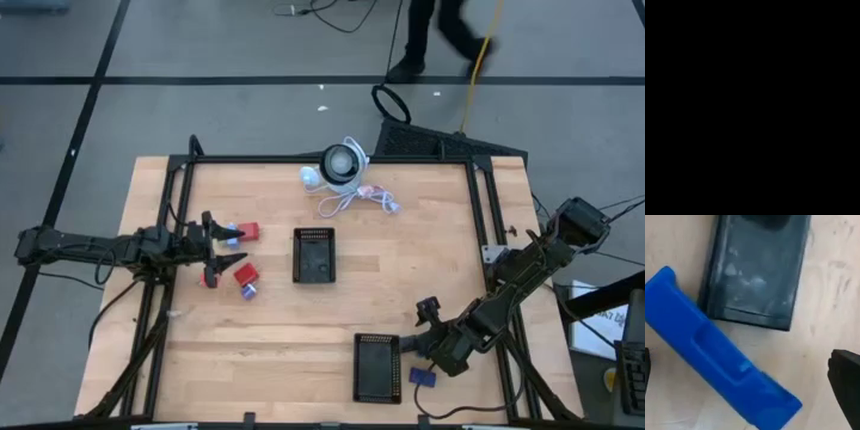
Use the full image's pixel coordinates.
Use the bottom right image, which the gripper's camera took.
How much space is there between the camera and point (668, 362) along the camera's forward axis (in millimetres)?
109

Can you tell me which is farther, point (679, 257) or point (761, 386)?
point (679, 257)

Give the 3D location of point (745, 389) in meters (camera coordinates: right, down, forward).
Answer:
(-0.003, 0.021, 0.087)

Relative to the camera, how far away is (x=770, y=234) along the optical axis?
0.336 feet

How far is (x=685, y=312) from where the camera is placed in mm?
80

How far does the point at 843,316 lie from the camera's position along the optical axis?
0.418 ft

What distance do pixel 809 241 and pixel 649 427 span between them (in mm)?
105

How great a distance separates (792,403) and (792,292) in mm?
41

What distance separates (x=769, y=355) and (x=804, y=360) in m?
0.02

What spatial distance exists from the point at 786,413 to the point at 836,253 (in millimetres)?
75

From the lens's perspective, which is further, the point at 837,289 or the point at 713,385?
the point at 837,289

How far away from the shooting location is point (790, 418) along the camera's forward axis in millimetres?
90

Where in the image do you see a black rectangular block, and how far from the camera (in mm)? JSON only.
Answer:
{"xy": [760, 248], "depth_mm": 102}

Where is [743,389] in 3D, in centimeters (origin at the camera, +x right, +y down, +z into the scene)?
(-0.3, 2.1, 8.7)

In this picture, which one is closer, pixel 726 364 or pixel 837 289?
pixel 726 364

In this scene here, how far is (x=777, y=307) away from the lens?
0.10 metres

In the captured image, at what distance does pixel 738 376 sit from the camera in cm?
8.6

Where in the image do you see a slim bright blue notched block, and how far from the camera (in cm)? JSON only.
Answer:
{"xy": [710, 360], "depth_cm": 8.3}

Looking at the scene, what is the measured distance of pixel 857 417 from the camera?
9.5cm
